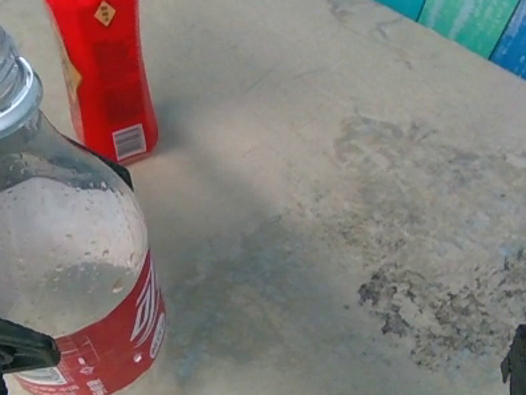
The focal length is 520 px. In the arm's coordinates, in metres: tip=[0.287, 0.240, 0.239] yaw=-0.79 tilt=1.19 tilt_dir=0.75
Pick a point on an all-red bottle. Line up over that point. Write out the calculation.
All-red bottle: at (97, 41)
Going straight down, the gripper lands: below the image
Gap right in the image ~ -0.094 m
Gap up in the image ~ 0.251 m
Image right, in the arm's axes = (cos(yaw), sin(yaw)) = (cos(-0.79), sin(-0.79)) = (0.704, -0.710)
Image up, in the arm's axes = (-sin(yaw), cos(yaw)) = (0.710, 0.704)
Move = gap right * image right + gap up * image up = -0.094 * (0.704, -0.710) + 0.251 * (0.710, 0.704) = (0.112, 0.243) m
Target = tip + move = (0.287, 0.240) + (0.112, 0.243) = (0.399, 0.483) m
Length of the move = sqrt(0.112**2 + 0.243**2) = 0.268 m
Lined up to begin with (within 0.02 m)? 0.268 >= 0.02, so no
